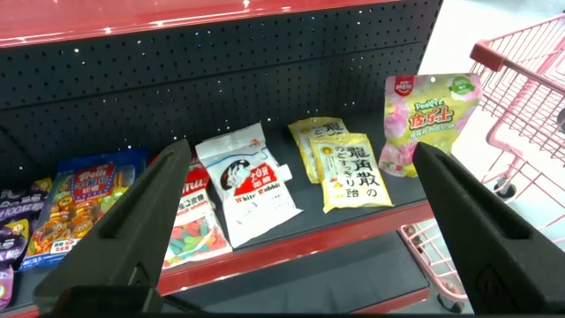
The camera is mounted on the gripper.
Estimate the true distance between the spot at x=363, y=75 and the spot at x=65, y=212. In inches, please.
26.4 in
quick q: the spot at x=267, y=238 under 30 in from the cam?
Yep
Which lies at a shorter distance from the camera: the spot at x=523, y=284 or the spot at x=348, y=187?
The spot at x=523, y=284
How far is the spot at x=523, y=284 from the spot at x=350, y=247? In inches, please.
34.7 in
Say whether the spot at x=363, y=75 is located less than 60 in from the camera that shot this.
Yep
